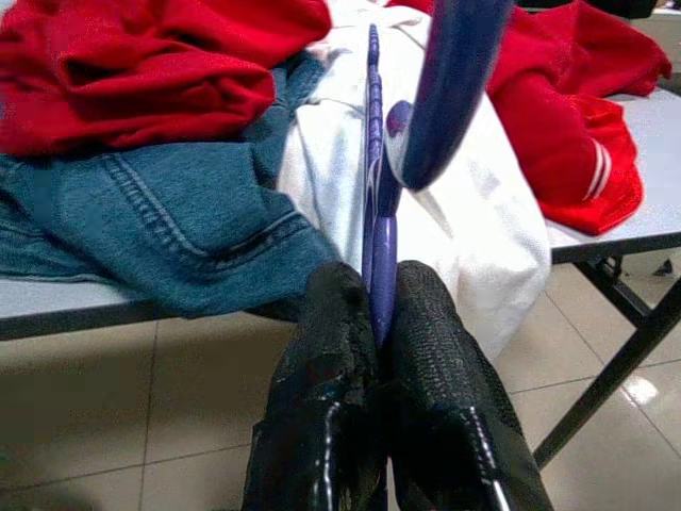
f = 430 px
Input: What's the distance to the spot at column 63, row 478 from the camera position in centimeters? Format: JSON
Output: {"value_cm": 82.1}
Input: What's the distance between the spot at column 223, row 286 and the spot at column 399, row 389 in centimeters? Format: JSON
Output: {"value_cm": 13.3}
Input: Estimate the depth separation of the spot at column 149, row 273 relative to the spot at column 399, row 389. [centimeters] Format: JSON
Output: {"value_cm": 11.4}
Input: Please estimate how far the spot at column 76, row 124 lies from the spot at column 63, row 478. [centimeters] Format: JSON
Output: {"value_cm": 89.3}
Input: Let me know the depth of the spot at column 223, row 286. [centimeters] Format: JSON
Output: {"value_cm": 18.2}
